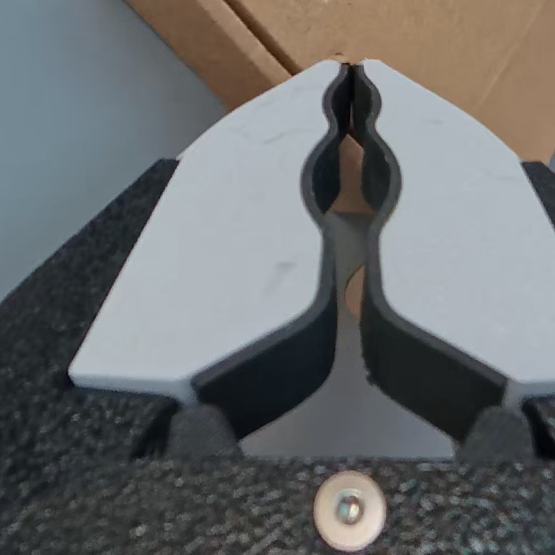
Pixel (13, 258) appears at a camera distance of 14 cm.
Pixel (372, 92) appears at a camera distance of 11 cm.
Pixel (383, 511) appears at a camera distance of 6 cm.
